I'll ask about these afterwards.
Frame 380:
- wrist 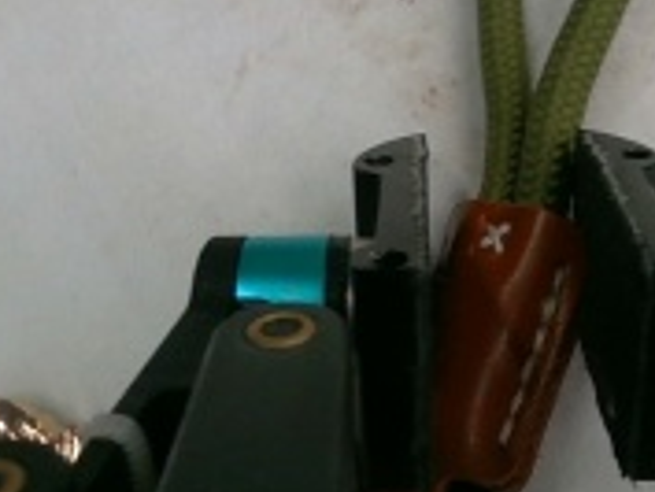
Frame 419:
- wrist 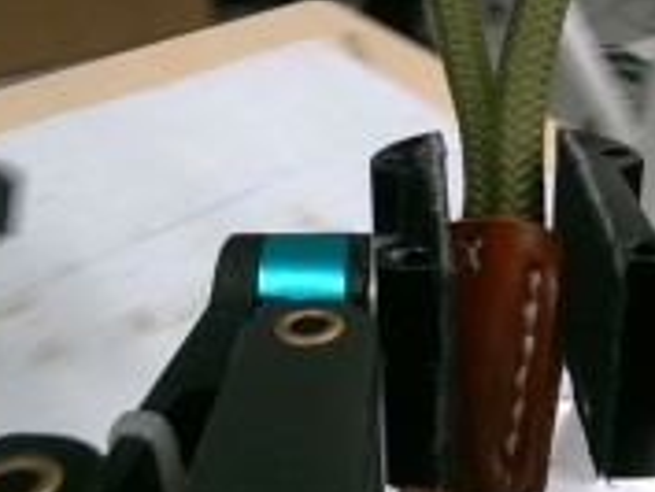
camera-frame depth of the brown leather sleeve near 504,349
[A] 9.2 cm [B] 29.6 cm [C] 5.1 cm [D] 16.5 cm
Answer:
A
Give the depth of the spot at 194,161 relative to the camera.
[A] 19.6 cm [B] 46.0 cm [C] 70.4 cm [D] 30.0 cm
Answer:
B
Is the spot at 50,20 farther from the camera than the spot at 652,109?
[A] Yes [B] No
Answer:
A
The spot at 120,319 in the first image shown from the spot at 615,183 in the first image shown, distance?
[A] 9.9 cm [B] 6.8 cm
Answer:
B
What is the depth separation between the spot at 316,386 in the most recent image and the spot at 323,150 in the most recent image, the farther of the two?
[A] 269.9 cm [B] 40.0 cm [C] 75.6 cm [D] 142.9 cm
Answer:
B
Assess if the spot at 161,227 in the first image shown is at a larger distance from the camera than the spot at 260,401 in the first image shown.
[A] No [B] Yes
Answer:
B
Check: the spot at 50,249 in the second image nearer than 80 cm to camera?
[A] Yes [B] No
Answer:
A
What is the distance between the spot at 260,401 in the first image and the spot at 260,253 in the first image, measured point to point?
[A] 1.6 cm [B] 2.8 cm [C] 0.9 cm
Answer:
B
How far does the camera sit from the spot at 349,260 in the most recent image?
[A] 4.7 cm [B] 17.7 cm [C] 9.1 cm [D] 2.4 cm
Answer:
C
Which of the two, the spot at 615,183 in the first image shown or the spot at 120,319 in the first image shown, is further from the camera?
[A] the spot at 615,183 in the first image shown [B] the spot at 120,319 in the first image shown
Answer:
B
